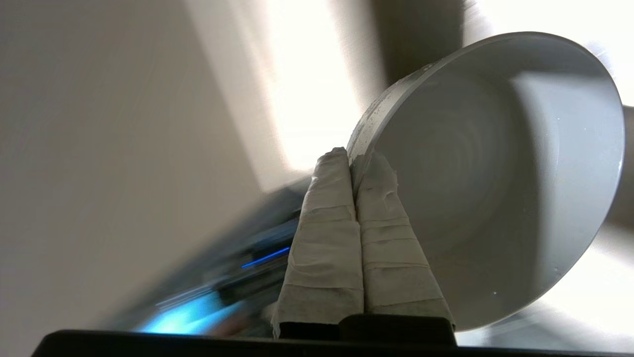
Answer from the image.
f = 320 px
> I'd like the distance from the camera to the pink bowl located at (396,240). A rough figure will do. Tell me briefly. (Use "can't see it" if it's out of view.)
can't see it
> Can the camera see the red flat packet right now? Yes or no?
no
> Give a pixel on the white bowl, and its distance along the optical axis in millimeters. (Use "can't see it" if it's out of view.)
(495,173), 163 millimetres
